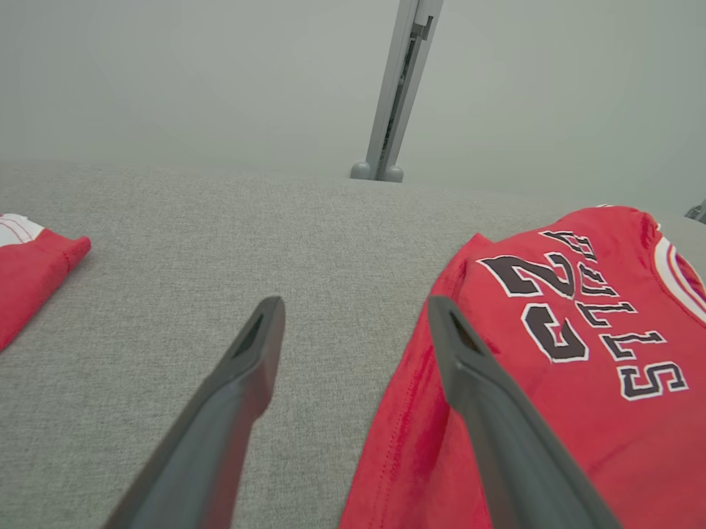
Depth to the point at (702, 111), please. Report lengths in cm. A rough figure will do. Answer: 79 centimetres
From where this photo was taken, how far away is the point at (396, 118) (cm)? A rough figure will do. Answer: 71 centimetres
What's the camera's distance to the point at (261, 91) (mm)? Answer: 631 millimetres
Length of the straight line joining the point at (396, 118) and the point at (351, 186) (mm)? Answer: 371 millimetres
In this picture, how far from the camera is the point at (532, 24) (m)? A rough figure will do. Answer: 0.63 metres
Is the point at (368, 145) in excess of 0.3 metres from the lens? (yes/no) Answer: yes
